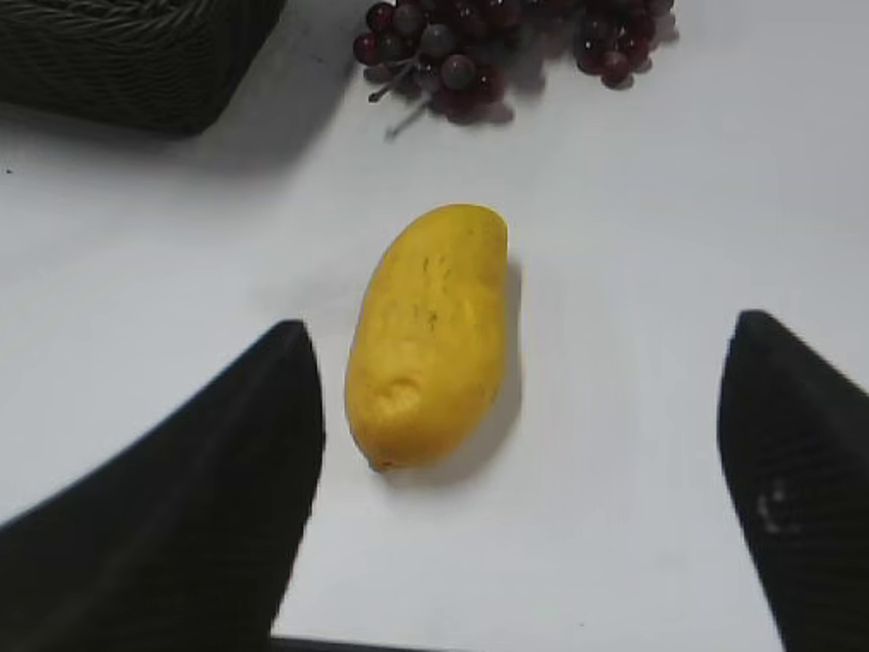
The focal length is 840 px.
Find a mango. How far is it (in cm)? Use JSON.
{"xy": [425, 332], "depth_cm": 32.5}
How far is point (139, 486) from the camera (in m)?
0.079
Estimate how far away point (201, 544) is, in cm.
8.1
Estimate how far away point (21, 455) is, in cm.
34.1
